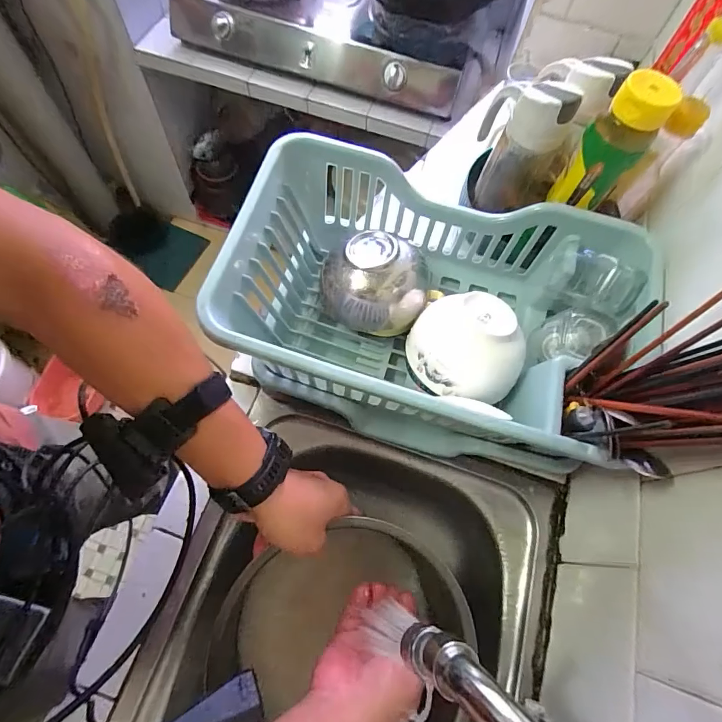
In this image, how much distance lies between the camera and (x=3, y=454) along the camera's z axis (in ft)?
1.270

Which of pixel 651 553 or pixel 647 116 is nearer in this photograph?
pixel 651 553

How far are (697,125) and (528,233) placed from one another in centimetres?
18.4

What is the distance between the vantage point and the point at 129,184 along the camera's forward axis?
1399mm

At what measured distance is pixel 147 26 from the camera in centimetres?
100.2

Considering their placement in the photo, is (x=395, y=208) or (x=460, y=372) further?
(x=395, y=208)

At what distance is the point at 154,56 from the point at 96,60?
0.522 feet

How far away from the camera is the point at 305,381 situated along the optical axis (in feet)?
1.527

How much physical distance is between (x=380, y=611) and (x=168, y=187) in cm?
144.5

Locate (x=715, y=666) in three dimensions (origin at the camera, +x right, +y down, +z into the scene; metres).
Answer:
(0.232, 0.200, 0.269)

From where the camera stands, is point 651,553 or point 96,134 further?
point 96,134

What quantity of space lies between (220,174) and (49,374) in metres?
0.846

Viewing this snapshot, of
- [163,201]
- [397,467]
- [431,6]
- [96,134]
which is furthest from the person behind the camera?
[163,201]

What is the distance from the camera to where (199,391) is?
11.26 inches

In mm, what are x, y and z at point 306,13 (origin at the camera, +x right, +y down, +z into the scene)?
(-136, -871, 1030)

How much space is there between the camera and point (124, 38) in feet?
3.140

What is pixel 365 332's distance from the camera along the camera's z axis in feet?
1.670

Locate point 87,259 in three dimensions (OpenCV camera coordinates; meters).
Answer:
(-0.169, -0.063, 0.254)

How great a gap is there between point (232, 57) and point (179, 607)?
110.6cm

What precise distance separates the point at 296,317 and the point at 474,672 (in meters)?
0.398

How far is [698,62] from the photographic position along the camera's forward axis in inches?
16.95

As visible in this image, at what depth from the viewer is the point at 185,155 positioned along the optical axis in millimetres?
1291

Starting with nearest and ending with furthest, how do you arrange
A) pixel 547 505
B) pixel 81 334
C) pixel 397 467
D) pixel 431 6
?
pixel 81 334 → pixel 547 505 → pixel 397 467 → pixel 431 6
